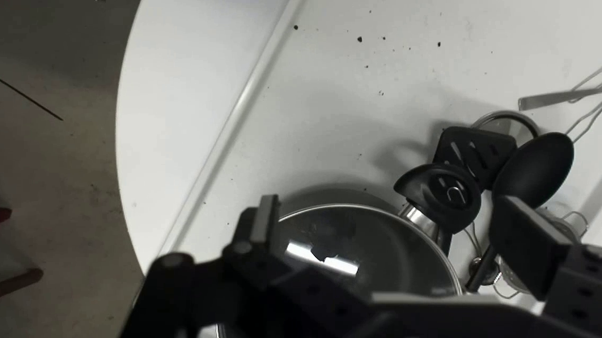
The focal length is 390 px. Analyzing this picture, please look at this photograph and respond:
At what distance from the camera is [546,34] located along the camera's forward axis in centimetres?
43.9

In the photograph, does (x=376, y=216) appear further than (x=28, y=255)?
No

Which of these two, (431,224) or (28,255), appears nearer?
(431,224)

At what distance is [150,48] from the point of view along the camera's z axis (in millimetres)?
459

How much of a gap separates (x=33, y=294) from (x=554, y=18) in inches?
63.81

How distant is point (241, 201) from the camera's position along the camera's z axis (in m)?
0.49

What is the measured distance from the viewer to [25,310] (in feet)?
4.46

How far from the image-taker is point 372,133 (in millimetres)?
468

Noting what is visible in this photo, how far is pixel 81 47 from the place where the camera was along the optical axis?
1196mm

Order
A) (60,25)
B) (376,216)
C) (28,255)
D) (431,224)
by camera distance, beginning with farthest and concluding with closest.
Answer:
(28,255)
(60,25)
(376,216)
(431,224)

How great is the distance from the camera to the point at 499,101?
45.6 cm

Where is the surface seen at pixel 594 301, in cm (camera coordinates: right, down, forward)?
(6.6, 3.0, 8.7)

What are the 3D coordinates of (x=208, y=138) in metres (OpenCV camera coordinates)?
(-0.113, -0.037, 0.480)

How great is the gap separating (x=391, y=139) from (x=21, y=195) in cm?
130.8

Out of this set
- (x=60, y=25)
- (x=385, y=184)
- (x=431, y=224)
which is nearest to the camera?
(x=431, y=224)

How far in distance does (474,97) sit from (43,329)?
1566mm

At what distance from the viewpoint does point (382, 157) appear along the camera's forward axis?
47.4cm

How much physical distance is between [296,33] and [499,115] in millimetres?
259

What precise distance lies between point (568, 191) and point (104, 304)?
4.589 feet

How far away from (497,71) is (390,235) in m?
0.23

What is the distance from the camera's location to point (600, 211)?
18.31 inches

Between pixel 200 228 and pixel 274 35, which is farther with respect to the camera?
pixel 200 228

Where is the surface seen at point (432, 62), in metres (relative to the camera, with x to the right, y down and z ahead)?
(0.154, -0.125, 0.450)
